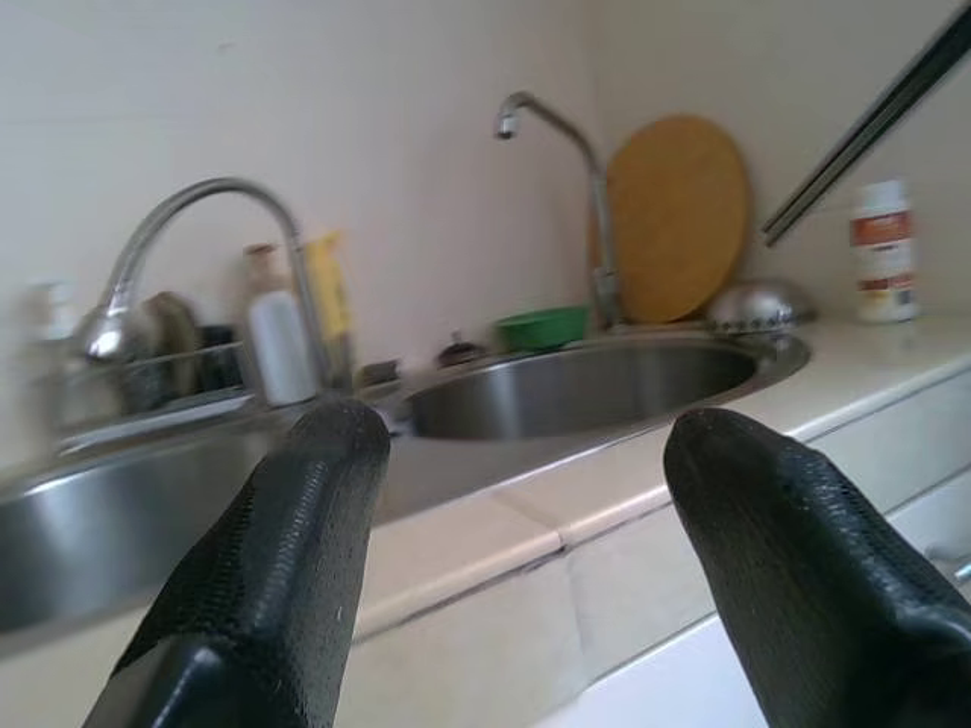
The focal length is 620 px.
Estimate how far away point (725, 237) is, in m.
0.807
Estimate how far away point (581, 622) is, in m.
0.305
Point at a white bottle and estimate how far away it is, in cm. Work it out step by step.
Location: (882, 216)
Endpoints: (879, 184), (889, 322)
Size in pixels = sqrt((889 - 879)^2 + (322 - 184)^2) = 138 px
Physical size: about 13.5 cm
Depth = focal length * physical size / size in pixels = 620 * 13.5 / 138 = 60.7 cm
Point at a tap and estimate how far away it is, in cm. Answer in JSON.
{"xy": [507, 125], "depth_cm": 74.7}
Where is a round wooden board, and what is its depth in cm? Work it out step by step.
Location: (675, 178)
Endpoints: (672, 117), (692, 312)
Size in pixels = sqrt((692 - 672)^2 + (312 - 117)^2) = 196 px
Physical size: about 28.4 cm
Depth = focal length * physical size / size in pixels = 620 * 28.4 / 196 = 89.8 cm
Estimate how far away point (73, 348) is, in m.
0.643
